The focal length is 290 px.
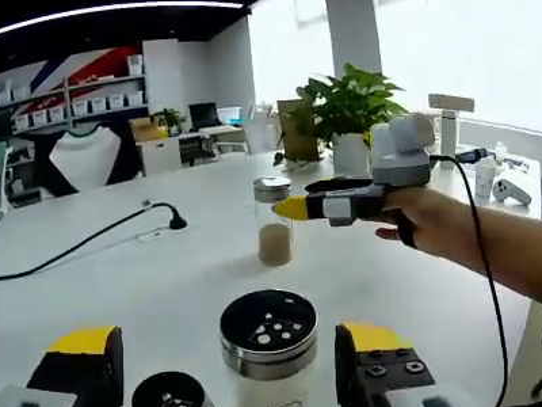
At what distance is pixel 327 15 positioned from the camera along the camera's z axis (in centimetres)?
258.7

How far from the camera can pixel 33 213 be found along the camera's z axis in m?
0.703

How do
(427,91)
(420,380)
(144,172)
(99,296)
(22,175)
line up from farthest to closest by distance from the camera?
(22,175) > (144,172) > (427,91) > (99,296) > (420,380)

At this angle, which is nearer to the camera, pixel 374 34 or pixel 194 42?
pixel 374 34

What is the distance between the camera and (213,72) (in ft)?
16.541

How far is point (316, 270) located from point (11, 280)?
53.6 centimetres

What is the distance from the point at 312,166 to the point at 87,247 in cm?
81.3

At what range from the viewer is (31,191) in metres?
3.449

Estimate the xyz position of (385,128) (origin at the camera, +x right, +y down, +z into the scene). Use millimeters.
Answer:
(121, -77, 273)

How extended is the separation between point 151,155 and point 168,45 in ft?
10.379

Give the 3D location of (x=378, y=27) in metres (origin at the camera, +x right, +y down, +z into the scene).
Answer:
(1.072, -1.623, 2.179)

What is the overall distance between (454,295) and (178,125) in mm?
3203

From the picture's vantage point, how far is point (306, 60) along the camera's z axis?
3.156 m

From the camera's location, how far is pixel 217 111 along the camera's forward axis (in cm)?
345.0

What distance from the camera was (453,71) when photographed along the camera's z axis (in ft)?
5.937

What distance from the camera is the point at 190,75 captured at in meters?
4.867

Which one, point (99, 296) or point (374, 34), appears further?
point (374, 34)

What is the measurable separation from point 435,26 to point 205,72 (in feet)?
14.271

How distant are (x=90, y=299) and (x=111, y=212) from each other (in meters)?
0.403

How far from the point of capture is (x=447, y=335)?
0.247m

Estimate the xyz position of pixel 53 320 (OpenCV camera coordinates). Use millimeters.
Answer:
(-282, 159, 272)

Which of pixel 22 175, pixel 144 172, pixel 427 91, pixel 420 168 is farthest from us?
pixel 22 175

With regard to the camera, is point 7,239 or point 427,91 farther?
point 427,91
